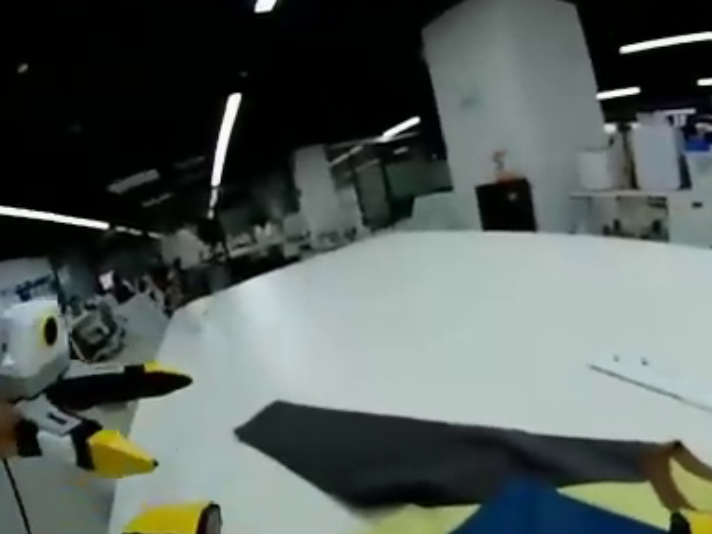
lens-to-dark grey sleeve at [416, 457] distance	0.3 m
the point at [688, 154]–the thin pale strip at [711, 394] distance	2.1 m
the point at [177, 260] depth from viewpoint	4.9 m
further back: the thin pale strip at [711, 394] or the point at [688, 154]	The point at [688, 154]
